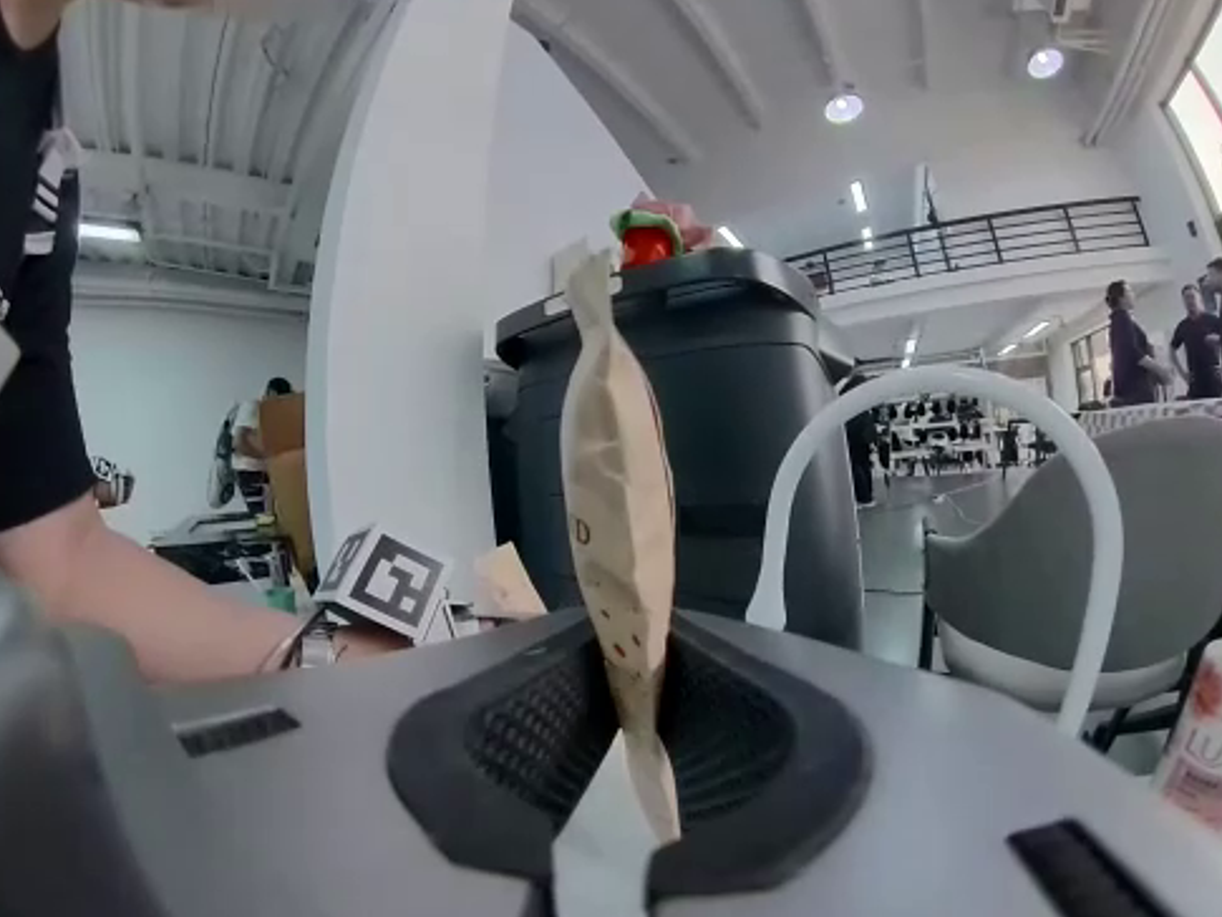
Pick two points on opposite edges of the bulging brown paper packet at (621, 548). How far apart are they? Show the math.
True size ≈ 2.5 cm
Edges: (572, 555), (675, 542)
Size in the image = sqrt((675 - 572)^2 + (555 - 542)^2) = 104 px
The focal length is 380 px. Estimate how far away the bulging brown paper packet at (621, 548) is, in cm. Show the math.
Depth = focal length * true size / size in the image = 380 * 2.5 / 104 = 9.1 cm
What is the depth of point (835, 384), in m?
0.506
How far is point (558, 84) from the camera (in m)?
2.208
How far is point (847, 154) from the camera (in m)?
4.406
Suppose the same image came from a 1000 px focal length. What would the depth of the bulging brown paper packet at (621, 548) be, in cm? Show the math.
Depth = focal length * true size / size in the image = 1000 * 2.5 / 104 = 24.0 cm
